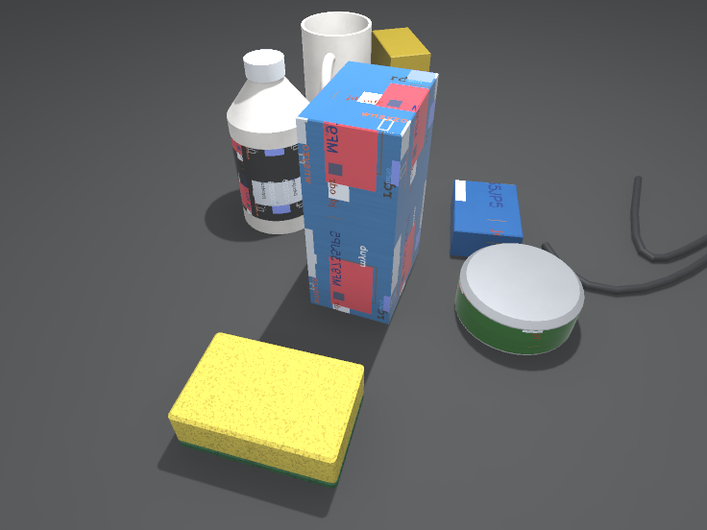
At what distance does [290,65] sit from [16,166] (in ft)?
1.21

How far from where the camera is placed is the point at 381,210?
0.31m

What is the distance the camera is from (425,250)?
44.2cm

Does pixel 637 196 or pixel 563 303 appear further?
pixel 637 196

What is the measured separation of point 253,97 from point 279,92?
0.065 feet

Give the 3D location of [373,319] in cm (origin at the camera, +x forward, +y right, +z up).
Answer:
(38.4, 1.5, -4.0)

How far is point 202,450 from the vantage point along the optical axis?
30.8cm

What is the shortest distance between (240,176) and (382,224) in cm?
16.5

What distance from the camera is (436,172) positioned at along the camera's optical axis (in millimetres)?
528

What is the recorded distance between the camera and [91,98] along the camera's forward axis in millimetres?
651

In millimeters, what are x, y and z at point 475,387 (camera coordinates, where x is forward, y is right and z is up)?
(344, 81, -80)

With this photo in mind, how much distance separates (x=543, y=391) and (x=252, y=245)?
0.839 feet

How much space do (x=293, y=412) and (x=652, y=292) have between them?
0.29m

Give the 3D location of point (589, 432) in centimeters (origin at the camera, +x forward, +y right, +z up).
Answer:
(32.1, 14.4, -10.2)

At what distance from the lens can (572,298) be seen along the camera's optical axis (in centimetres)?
35.4

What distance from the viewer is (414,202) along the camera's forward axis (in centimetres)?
36.1

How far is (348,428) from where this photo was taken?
29.5 centimetres

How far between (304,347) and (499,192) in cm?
22.1

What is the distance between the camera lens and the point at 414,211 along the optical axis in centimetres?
37.1
